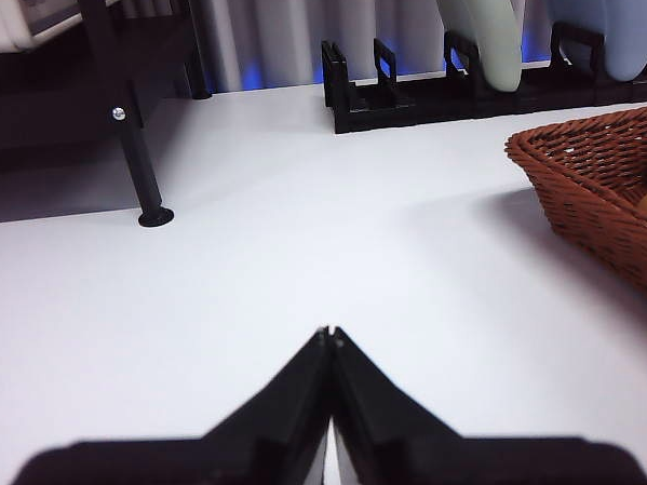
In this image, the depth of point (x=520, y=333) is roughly 27.7 centimetres.
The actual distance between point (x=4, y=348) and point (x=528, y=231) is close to 35.8 centimetres.
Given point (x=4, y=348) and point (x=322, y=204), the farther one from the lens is point (x=322, y=204).
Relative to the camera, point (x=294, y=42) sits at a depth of 72.6 centimetres.
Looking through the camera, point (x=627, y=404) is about 23.3 centimetres away.
